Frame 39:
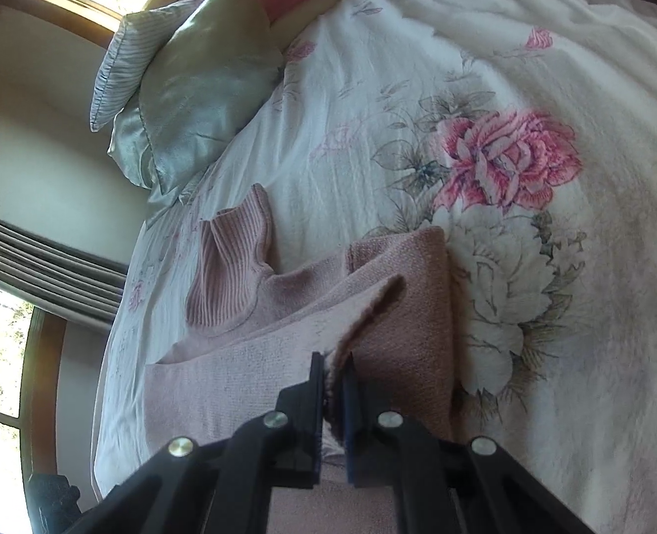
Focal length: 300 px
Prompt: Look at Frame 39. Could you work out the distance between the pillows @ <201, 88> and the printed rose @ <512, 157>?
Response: about 65.1 centimetres

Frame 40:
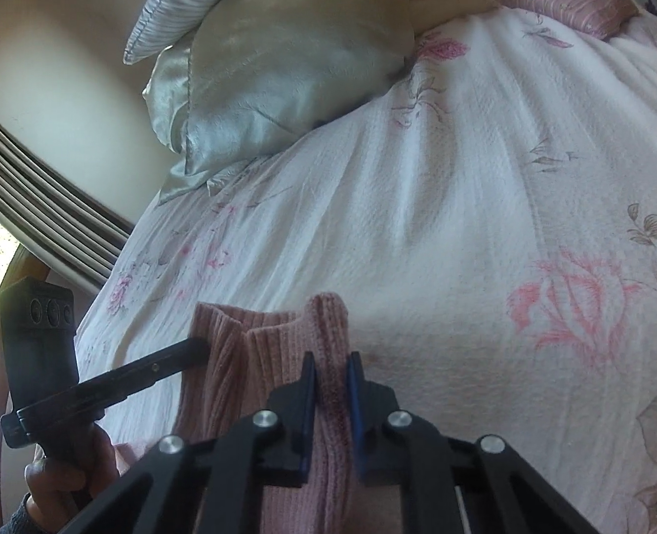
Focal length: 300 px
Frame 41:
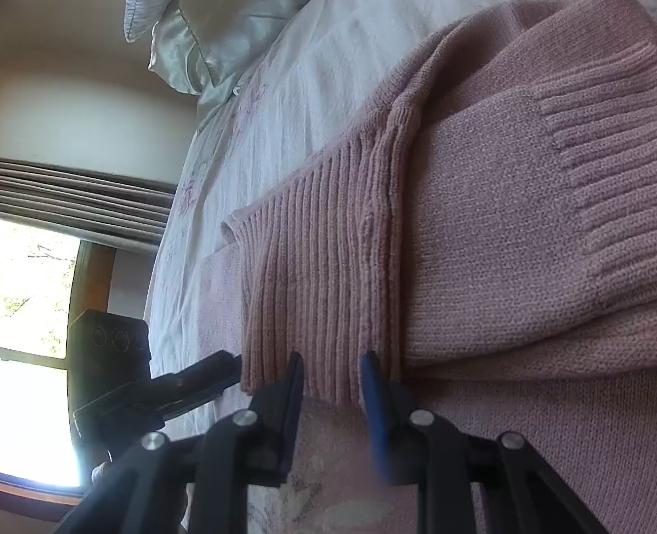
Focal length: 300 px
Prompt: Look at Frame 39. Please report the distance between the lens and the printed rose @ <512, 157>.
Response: about 17.3 centimetres

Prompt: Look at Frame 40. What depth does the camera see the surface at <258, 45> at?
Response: about 37.3 centimetres

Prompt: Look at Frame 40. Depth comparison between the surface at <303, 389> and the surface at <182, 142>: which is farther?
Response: the surface at <182, 142>

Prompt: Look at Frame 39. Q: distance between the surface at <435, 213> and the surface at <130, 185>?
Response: about 207.3 centimetres

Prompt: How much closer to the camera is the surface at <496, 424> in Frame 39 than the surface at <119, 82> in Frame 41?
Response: 119.3 centimetres

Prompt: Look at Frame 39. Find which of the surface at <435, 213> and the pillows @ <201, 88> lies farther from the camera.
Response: the pillows @ <201, 88>

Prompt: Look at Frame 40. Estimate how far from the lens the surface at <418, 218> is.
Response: about 21.6 centimetres

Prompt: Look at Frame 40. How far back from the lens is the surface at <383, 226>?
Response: about 22.9 centimetres

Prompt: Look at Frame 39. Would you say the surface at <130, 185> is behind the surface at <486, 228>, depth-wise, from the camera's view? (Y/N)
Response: Y

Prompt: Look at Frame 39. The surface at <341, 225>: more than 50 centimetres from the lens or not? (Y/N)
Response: N

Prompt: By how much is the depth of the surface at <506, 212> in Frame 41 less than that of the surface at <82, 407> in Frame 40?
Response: 2.4 centimetres

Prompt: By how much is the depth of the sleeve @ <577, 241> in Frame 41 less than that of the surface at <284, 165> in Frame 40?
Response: 31.2 centimetres

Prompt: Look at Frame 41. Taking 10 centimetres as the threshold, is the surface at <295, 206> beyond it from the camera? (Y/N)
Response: Y

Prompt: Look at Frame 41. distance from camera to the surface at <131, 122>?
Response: about 134.7 centimetres

